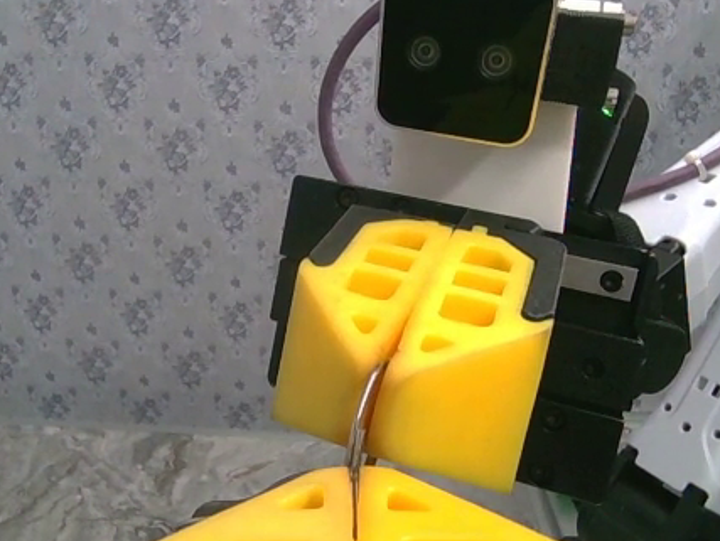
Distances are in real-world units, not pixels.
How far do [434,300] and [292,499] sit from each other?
0.180 ft

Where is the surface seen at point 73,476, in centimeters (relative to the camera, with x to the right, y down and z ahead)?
(-28.1, 20.1, 64.0)

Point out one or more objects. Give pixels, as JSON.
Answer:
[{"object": "keyring", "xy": [366, 413]}]

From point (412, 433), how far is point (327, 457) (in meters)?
0.60

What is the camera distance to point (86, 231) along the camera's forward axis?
72.9 centimetres

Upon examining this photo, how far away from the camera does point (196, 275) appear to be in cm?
74.3

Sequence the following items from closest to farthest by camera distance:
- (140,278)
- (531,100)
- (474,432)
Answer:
(474,432)
(531,100)
(140,278)

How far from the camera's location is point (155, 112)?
681 mm

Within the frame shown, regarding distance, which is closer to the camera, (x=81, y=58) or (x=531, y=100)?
(x=531, y=100)

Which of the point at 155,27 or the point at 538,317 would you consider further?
the point at 155,27

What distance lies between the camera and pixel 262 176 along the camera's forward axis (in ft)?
2.30

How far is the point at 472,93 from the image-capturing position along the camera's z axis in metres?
0.17

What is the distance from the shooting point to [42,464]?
655 mm

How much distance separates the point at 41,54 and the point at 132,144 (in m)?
0.13

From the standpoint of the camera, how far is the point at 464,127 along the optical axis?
17.1 centimetres

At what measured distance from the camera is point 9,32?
0.66 metres

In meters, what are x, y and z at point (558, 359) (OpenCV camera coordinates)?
(0.052, 0.023, 0.176)

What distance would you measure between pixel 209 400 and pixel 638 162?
55.1 cm
